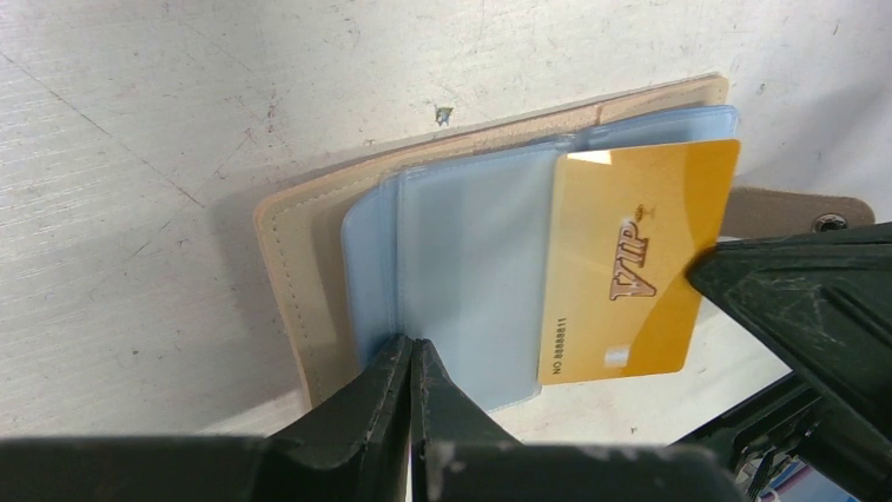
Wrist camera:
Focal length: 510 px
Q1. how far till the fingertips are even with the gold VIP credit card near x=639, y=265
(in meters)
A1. 0.027 meters

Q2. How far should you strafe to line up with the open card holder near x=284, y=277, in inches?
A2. left by 1.2 inches

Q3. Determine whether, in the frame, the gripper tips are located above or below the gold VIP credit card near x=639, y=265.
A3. below

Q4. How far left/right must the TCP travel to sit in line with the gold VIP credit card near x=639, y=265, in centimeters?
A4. right by 7.1 centimeters

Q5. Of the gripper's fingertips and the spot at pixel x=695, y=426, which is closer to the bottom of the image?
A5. the spot at pixel x=695, y=426

